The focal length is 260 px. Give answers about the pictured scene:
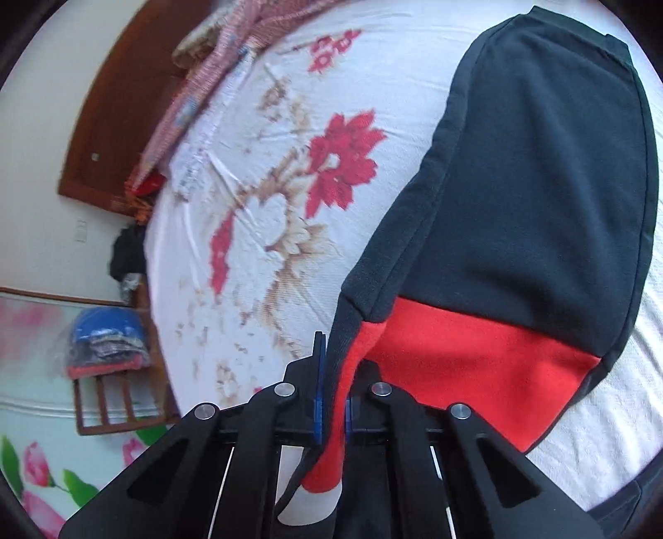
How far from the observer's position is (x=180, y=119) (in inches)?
24.13

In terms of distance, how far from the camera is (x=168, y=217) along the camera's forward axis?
65.0 cm

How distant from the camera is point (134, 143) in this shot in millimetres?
944

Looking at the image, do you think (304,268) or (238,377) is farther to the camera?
(238,377)

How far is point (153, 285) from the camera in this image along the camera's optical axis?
2.263 feet

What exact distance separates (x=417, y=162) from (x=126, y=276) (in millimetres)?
1504

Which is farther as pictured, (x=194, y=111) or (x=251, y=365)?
(x=194, y=111)

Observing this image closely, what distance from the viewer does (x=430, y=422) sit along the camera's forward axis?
68 millimetres

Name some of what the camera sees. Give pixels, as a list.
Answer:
- red band (477,353)

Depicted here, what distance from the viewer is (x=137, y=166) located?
763 mm

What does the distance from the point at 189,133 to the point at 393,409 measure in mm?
850

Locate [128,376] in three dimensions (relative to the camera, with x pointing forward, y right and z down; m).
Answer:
(0.854, -0.954, 0.461)

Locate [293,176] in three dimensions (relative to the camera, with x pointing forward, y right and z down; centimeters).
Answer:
(27.3, -4.4, -11.5)

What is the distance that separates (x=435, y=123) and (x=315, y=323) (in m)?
0.20

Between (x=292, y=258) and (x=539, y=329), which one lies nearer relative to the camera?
(x=539, y=329)

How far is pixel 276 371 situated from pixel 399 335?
6.26 inches

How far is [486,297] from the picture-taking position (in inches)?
5.04

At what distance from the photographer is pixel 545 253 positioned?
10.8 cm
